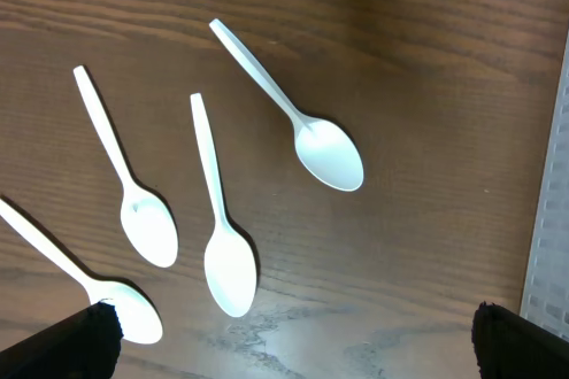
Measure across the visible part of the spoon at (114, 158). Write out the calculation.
Physical span ≈ 16.4 cm
Edges: (74, 77), (168, 265)
Span in pixels = sqrt((168 - 74)^2 + (265 - 77)^2) = 210 px
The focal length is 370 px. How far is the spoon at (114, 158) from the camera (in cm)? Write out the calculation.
Distance from the camera = focal length * physical span / span in pixels = 370 * 16.4 / 210 = 28.9 cm
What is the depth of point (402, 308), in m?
0.275
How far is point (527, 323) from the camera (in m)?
0.077
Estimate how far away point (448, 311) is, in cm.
27.4
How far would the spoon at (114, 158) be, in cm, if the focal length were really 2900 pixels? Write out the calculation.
Distance from the camera = focal length * physical span / span in pixels = 2900 * 16.4 / 210 = 226.5 cm
